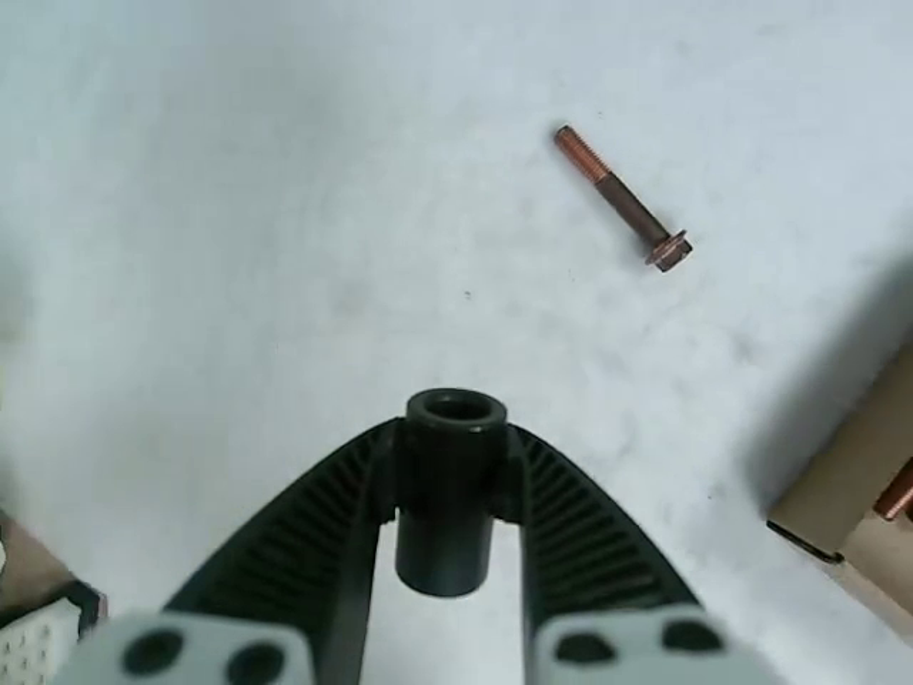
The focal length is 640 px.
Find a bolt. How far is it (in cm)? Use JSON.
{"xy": [671, 249], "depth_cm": 24.6}
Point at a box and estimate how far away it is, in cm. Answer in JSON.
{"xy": [822, 514], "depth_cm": 24.0}
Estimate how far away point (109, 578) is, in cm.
26.9
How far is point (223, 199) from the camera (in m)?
0.26
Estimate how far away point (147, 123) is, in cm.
26.2
